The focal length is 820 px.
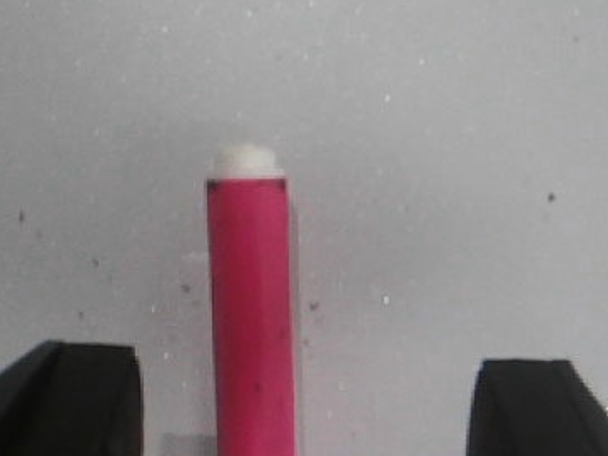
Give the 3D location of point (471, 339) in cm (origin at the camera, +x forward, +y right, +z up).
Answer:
(16.8, 3.4, -2.3)

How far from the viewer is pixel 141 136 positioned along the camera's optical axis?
0.559ft

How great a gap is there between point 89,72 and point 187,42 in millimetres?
21

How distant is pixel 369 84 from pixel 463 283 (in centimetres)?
4.5

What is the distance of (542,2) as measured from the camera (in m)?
0.164

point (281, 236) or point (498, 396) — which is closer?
point (498, 396)

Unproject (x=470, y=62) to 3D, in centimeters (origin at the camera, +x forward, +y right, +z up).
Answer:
(16.6, 3.4, 3.4)

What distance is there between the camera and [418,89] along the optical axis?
166mm

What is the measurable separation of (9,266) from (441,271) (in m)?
0.090

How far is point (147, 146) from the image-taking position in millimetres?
170

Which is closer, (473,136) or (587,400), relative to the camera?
(587,400)

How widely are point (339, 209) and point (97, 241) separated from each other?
5.1cm

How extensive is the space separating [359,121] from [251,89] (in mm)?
23

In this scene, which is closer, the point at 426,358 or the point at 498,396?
the point at 498,396

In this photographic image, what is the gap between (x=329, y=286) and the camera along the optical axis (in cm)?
16.9

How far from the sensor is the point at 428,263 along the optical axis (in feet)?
0.551

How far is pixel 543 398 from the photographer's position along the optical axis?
103 mm

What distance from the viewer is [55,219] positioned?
172 mm

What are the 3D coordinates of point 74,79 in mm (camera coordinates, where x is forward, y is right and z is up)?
(171, -48, 31)

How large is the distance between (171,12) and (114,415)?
9.8 cm

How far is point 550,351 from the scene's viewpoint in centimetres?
16.7
